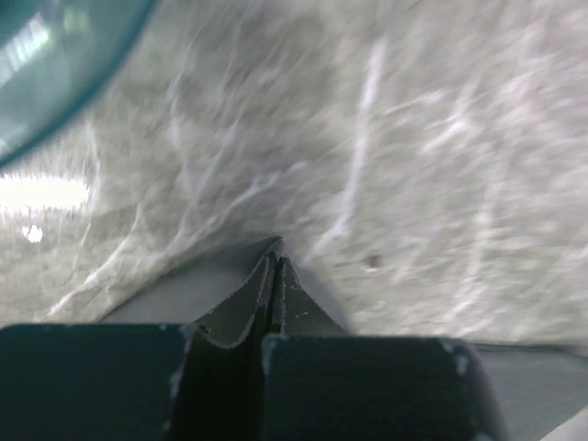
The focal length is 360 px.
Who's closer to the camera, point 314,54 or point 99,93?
Of point 314,54 and point 99,93, nearest the camera position is point 99,93.
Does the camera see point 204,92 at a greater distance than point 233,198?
Nope.
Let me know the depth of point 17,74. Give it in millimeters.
The picture puts point 17,74 at a depth of 123 mm.
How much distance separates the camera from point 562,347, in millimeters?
Point 562,347 has a depth from the camera of 390 mm.
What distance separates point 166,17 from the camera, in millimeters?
The camera sees point 166,17 at a depth of 131 mm.
